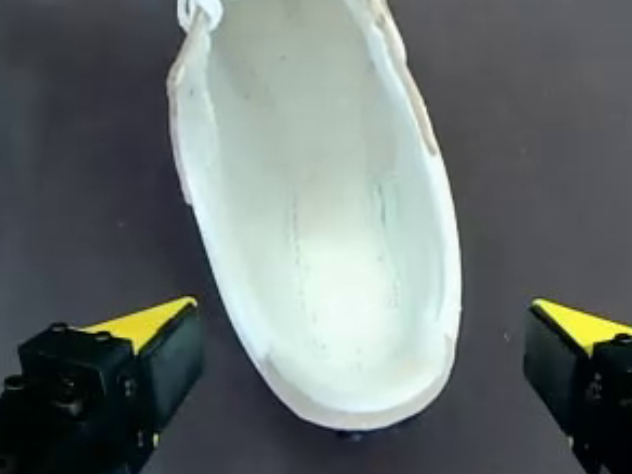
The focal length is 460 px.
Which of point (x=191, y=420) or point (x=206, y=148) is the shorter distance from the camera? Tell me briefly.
Point (x=206, y=148), it seems.

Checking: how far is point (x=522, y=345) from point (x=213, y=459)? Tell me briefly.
roughly 17.8 cm

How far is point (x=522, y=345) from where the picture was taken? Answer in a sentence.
That's 22.4 cm.

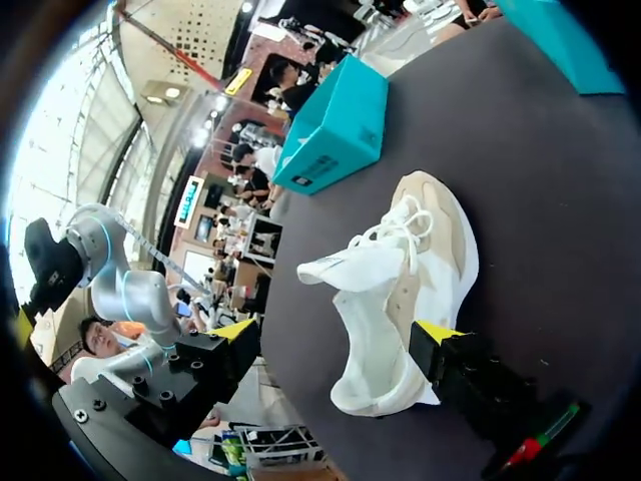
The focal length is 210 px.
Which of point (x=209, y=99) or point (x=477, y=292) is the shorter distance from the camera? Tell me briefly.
Point (x=477, y=292), it seems.

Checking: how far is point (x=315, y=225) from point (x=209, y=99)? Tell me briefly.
roughly 668.3 cm

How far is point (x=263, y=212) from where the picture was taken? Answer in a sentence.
That's 262.9 cm.

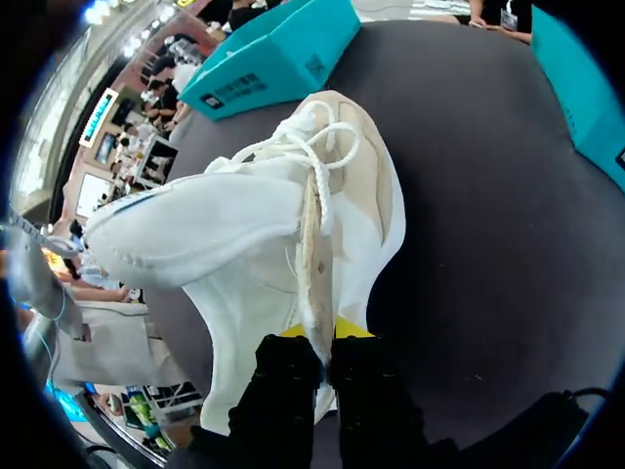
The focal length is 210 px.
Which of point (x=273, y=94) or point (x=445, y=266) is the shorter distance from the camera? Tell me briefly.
Point (x=445, y=266), it seems.

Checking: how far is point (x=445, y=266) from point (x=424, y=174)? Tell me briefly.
roughly 9.5 cm

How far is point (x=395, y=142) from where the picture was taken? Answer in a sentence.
That's 20.9 cm.

